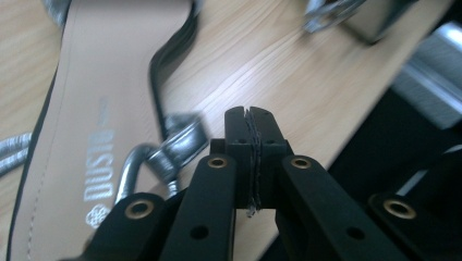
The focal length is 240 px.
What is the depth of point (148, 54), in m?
0.135
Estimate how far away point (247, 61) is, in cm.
17.5
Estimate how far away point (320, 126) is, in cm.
16.4
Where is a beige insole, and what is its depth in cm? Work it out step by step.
Location: (101, 120)
Edges: (45, 115), (148, 142)
Apparent size = √((148 − 45)² + (142 − 115)²) = 106 px
Physical size ≈ 4.5 cm
Distance = focal length × physical size / apparent size = 240 × 4.5 / 106 = 10.2 cm
